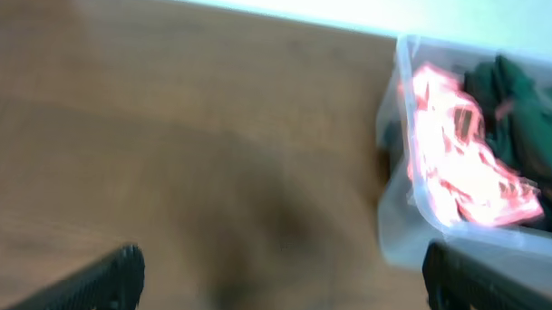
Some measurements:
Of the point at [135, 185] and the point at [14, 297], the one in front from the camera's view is the point at [14, 297].
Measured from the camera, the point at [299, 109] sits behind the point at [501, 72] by 15.3 cm.
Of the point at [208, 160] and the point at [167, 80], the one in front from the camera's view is the point at [208, 160].
